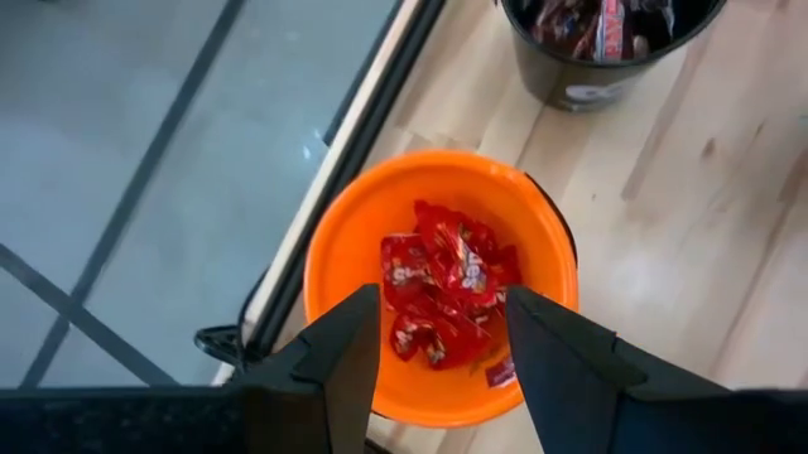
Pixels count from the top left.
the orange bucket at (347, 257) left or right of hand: left
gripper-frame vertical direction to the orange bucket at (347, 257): down
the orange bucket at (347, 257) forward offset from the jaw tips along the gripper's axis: 0.17 meters
